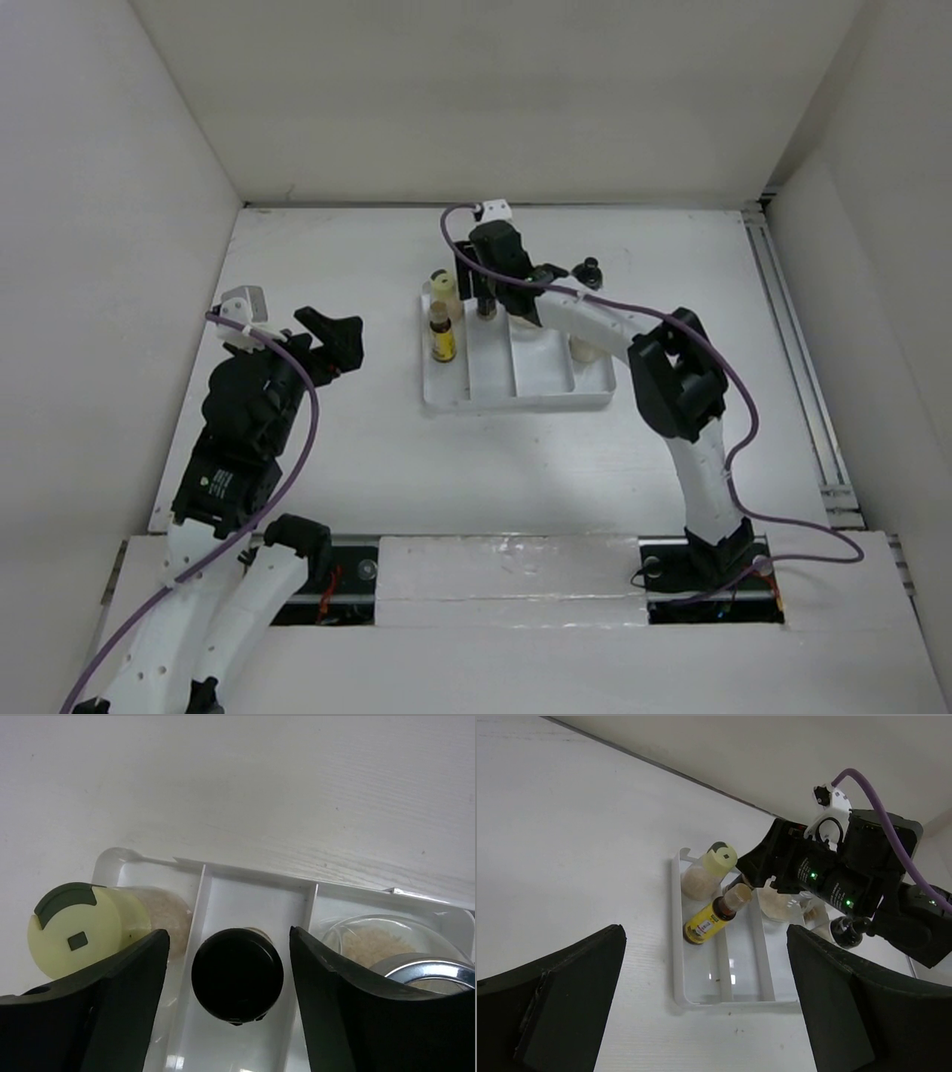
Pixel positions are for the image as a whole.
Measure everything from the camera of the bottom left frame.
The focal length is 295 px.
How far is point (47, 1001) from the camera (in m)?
0.058
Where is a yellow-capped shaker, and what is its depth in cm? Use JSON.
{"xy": [74, 931], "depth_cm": 13.2}
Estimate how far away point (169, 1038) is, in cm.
22.6
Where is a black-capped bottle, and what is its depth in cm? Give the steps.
Location: (237, 973)
Opposite edges: (237, 928), (237, 1025)
Span in pixels = 1025 - 928 = 97 px
Actual span ≈ 4.2 cm
Depth = focal length · actual span / span in pixels = 295 · 4.2 / 97 = 12.8 cm
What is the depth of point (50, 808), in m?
0.257
